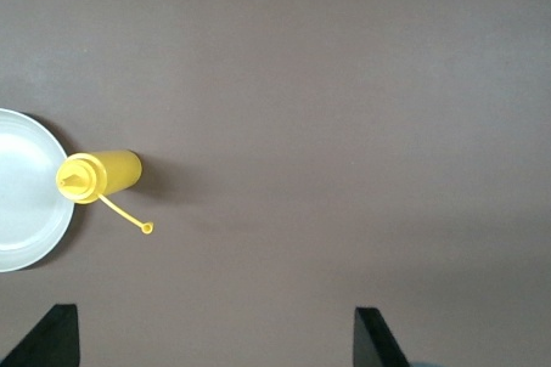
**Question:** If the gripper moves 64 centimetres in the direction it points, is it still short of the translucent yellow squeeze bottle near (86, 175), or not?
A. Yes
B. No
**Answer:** B.

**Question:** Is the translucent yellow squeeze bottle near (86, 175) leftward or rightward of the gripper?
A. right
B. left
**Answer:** B.

